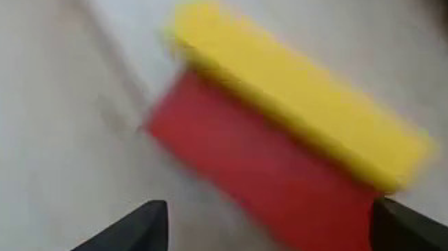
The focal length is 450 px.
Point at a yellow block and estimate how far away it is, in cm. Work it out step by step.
Location: (302, 94)
Edge pixels: (279, 121), (316, 63)
Size in the image = √((316 - 279)² + (121 - 63)²) = 69 px
Actual size ≈ 1.8 cm
Distance from the camera = focal length · actual size / size in the image = 450 · 1.8 / 69 = 11.7 cm
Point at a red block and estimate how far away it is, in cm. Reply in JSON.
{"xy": [259, 175], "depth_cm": 12.3}
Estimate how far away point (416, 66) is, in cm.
13.6
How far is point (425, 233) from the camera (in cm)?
8.4
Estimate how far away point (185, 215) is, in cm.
13.9
